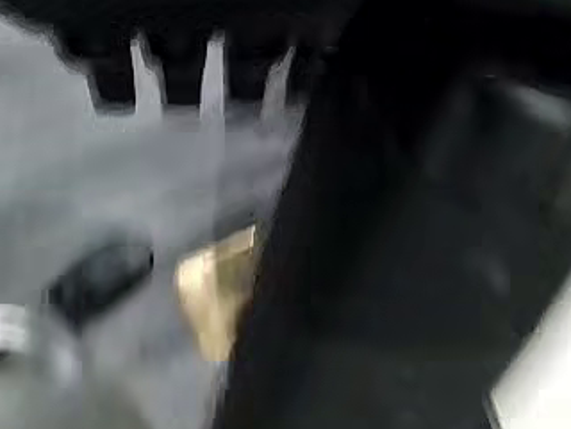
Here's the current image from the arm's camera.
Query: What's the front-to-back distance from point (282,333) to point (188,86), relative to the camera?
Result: 3in.
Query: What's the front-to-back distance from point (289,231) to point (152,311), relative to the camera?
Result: 21in.
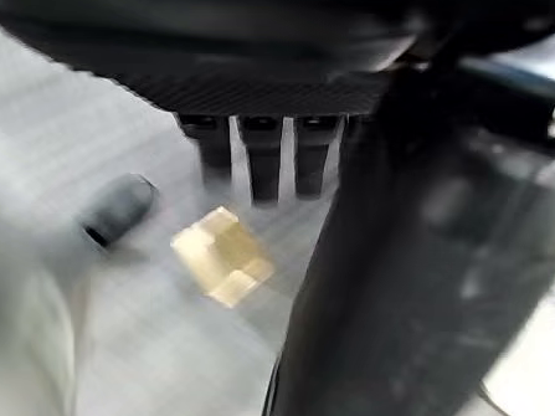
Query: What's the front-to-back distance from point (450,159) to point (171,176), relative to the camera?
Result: 22in.
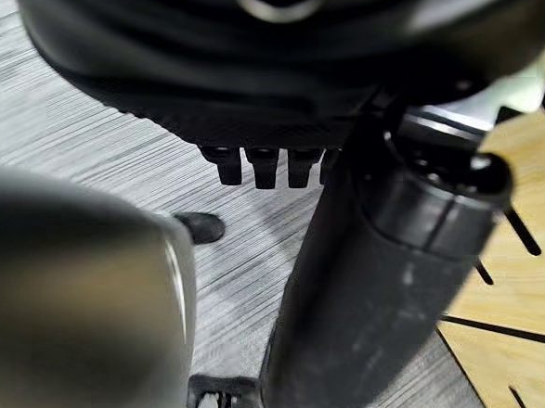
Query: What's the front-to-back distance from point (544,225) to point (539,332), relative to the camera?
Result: 3in.
